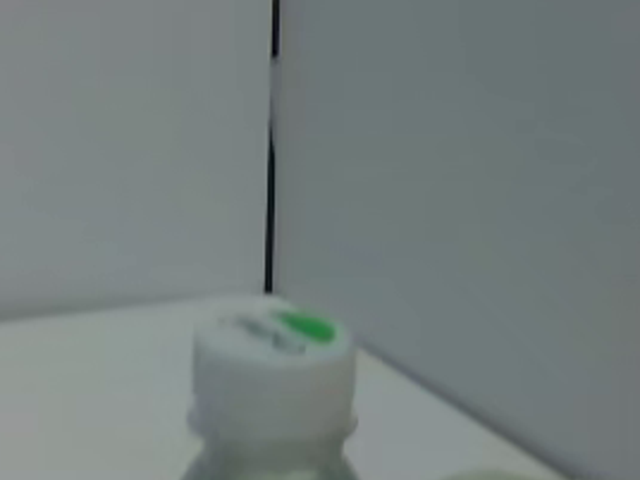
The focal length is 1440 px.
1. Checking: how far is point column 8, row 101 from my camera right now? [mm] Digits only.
786
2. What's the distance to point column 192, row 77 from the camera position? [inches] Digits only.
32.6
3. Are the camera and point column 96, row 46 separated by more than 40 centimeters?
Yes
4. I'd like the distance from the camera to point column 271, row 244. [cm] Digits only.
87.9
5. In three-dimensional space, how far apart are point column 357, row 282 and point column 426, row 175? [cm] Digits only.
9.7
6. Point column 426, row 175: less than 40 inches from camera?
Yes
